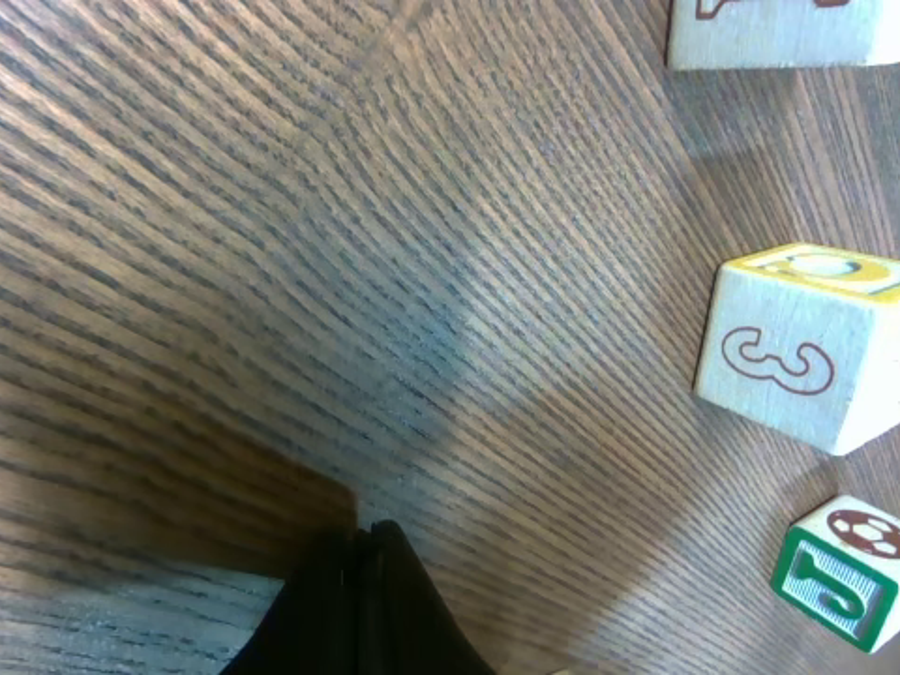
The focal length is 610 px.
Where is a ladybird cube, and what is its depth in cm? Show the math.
Pixel: (859, 561)
Opposite edges: (827, 626), (884, 512)
Span in the image = √((884 − 827)² + (626 − 512)²) = 127 px
Actual span ≈ 4.1 cm
Distance from the camera = focal length × actual span / span in the image = 610 × 4.1 / 127 = 19.7 cm
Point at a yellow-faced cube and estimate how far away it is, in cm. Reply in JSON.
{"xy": [827, 317], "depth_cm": 10.7}
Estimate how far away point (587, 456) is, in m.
0.124
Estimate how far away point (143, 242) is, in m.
0.067
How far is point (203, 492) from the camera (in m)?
0.082
